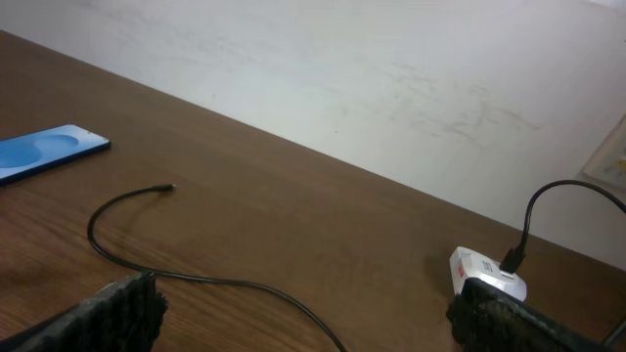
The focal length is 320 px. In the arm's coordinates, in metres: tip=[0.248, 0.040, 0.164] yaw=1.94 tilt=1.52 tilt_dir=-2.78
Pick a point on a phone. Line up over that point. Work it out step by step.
Phone: at (33, 152)
Going straight down, the gripper lands: below the image
Error right in the image ≈ -0.304 m
Error up in the image ≈ 0.278 m
Image right, in the arm's axes = (cos(yaw), sin(yaw)) = (cos(1.94), sin(1.94)) = (-0.361, 0.933)
Image up, in the arm's axes = (-sin(yaw), cos(yaw)) = (-0.933, -0.361)
Move = error right · image right + error up · image up = -0.304 · (-0.361, 0.933) + 0.278 · (-0.933, -0.361) = (-0.150, -0.384) m
Target = tip + move = (0.248, 0.040) + (-0.150, -0.384) = (0.098, -0.344) m
Distance to move = √((-0.150)² + (-0.384)²) = 0.412 m
Lined up to begin with (within 0.02 m)? 0.412 ≥ 0.02, so no
